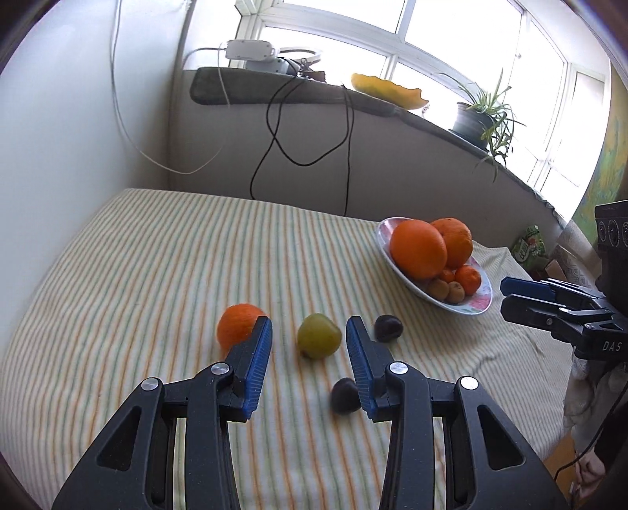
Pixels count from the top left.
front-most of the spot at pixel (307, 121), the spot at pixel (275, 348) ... the spot at pixel (275, 348)
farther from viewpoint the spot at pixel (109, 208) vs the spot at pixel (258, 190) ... the spot at pixel (258, 190)
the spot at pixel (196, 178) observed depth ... 477 millimetres
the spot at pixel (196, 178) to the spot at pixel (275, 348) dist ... 454 millimetres
